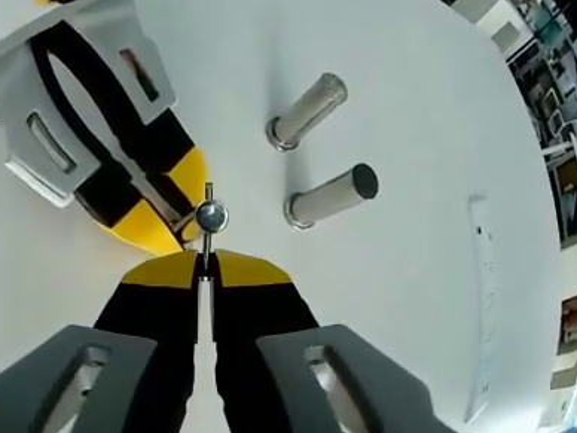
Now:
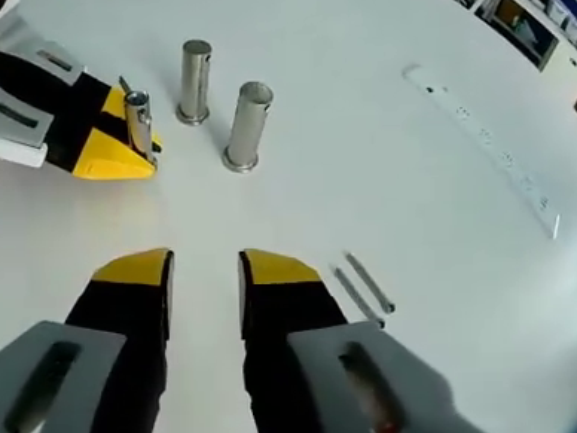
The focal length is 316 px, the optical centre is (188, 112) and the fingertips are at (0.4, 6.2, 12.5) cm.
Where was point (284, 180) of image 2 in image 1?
[325, 257]
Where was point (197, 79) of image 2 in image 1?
[313, 113]
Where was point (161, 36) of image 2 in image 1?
[288, 25]
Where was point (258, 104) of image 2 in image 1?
[359, 194]
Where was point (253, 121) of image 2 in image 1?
[342, 199]
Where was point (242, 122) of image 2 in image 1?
[331, 192]
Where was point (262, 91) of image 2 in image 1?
[372, 182]
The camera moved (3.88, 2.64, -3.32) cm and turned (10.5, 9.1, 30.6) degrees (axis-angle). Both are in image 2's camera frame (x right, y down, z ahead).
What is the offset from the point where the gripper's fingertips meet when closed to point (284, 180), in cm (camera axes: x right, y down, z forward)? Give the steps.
Match in image 1: (325, 257)
Lens distortion: too large to triangulate
Estimated depth ~ 21.2 cm
Right of the camera ~ 6.7 cm
Down from the camera ~ 4.8 cm
From the fingertips = (right, down, depth) - fingertips = (6.7, 4.8, 21.2) - (0.4, 6.2, 12.5) = (6.3, -1.4, 8.7) cm
Between the fingers? no
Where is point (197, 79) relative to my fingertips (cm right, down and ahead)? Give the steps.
Match in image 1: (313, 113)
Lens distortion: too large to triangulate
Estimated depth ~ 21.9 cm
Right of the camera = (x - centre x) * depth / focal length = (197 - 188) * 21.9 / 316 = 0.6 cm
Down from the camera = (y - centre y) * depth / focal length = (79 - 112) * 21.9 / 316 = -2.3 cm
From the fingertips = (right, down, depth) - fingertips = (0.6, -2.3, 21.9) - (0.4, 6.2, 12.5) = (0.2, -8.5, 9.4) cm
Between the fingers? no
